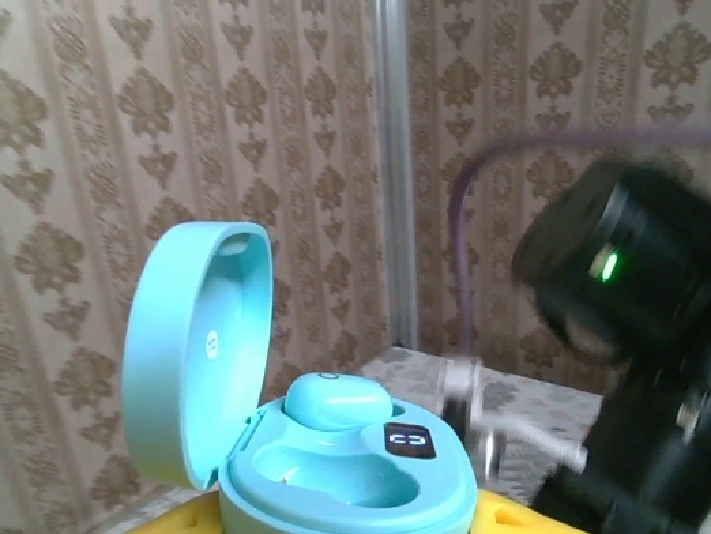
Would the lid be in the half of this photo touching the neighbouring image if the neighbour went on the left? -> Yes.
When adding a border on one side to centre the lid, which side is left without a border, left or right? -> Right.
